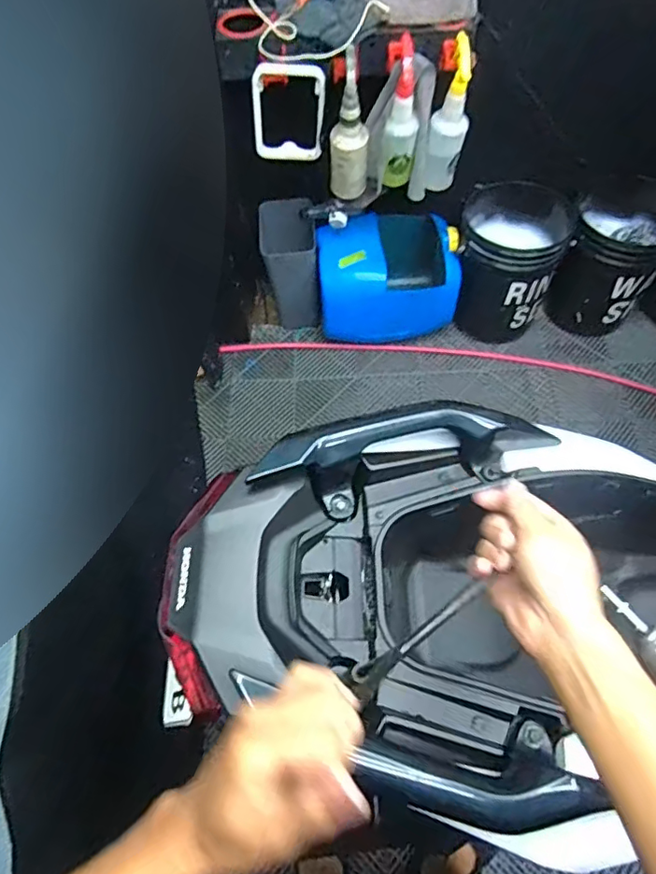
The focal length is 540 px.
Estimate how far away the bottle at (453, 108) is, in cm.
120.7
